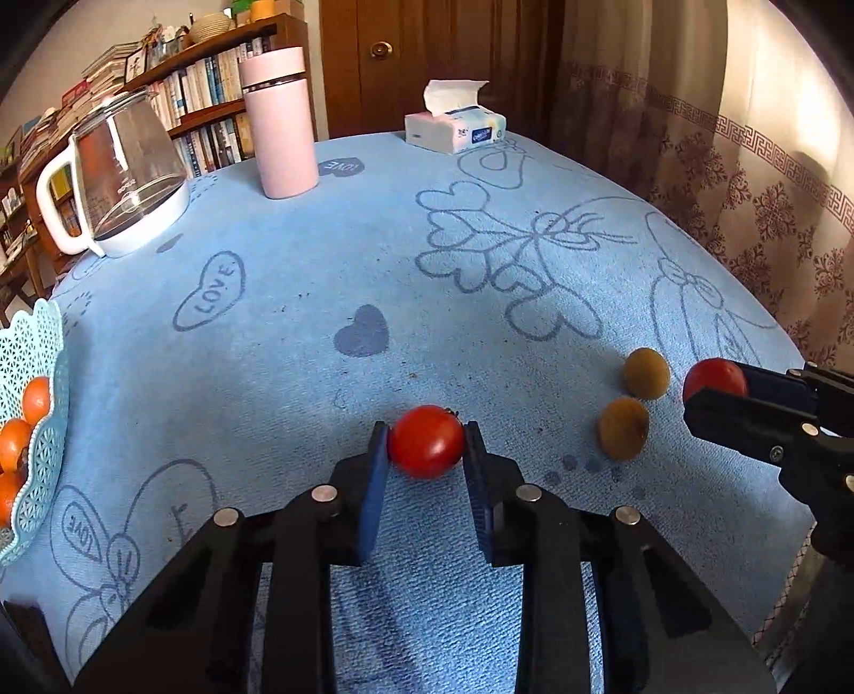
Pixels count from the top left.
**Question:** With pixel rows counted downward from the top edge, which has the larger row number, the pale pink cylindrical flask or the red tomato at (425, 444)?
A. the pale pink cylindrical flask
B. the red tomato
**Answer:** B. the red tomato

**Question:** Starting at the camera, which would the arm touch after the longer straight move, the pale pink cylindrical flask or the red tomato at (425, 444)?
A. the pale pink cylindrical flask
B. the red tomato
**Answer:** A. the pale pink cylindrical flask

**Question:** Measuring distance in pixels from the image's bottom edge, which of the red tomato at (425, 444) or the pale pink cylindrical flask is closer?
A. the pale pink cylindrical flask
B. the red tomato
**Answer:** B. the red tomato

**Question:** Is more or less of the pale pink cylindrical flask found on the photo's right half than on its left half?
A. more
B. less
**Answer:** B. less

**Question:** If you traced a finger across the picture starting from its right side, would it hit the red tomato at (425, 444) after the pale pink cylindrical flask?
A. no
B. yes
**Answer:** A. no

